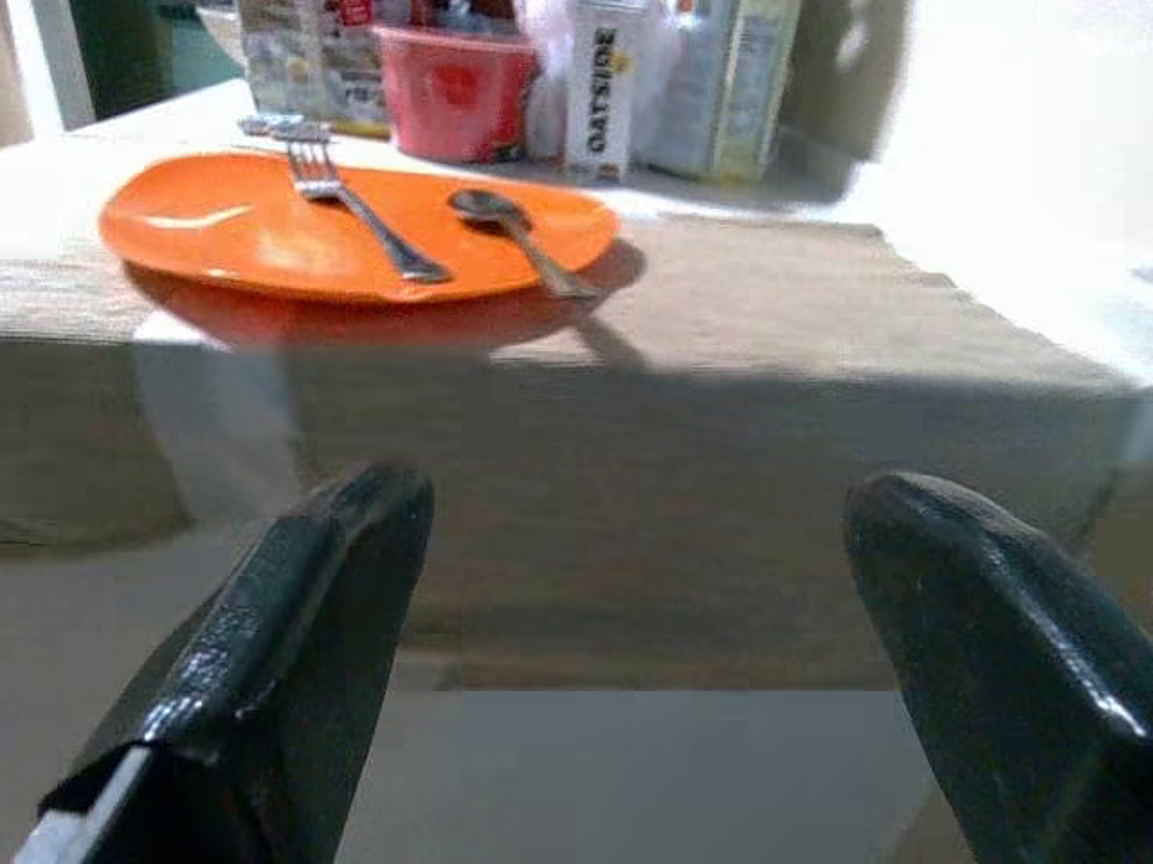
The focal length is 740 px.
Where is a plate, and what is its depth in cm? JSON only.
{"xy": [344, 218], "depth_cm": 36.5}
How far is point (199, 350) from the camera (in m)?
0.24
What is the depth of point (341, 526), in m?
0.07
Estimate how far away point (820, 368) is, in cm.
28.4
